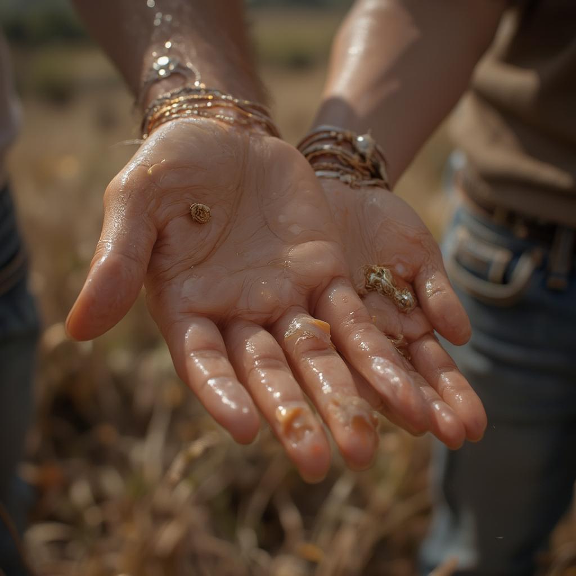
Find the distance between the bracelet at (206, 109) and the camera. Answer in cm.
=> Depth: 49.6 cm.
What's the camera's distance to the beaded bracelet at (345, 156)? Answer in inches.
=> Its depth is about 20.3 in.
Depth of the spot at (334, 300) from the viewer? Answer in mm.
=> 456 mm, roughly.
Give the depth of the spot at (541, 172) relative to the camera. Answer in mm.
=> Depth: 537 mm.
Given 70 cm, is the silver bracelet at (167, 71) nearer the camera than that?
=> Yes
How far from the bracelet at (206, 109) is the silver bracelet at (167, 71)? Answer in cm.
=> Close to 4.0 cm.
